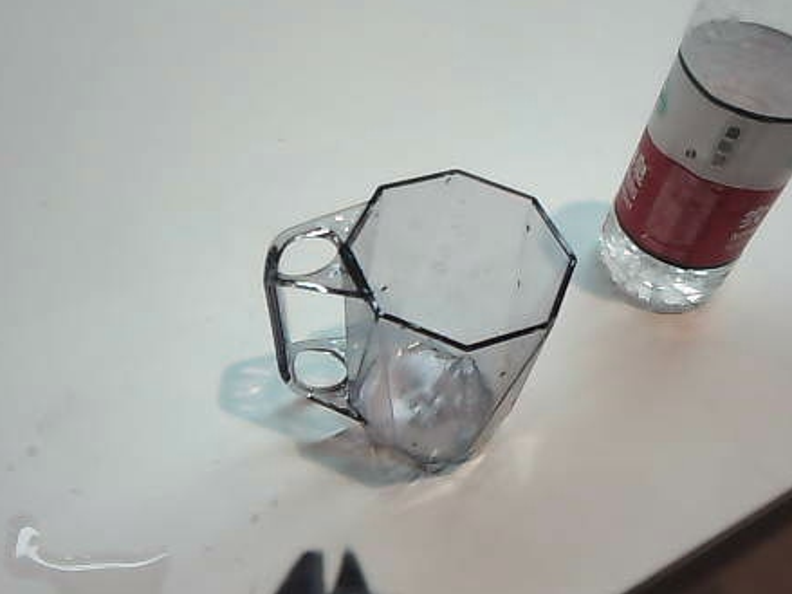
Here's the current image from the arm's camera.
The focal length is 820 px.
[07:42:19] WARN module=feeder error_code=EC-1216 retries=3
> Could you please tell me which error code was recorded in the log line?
The recorded error code is EC-1216.
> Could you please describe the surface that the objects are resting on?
They are resting on a smooth, whitish tabletop.
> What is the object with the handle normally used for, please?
Holding drinks
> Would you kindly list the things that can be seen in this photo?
There is a clear mug with a handle, a clear bottle with a red and white label, and dark gripper tips at the bottom edge, all seen over a pale table.
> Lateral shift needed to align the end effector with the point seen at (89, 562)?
Left: 11.0 centimetres
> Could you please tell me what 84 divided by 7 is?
12
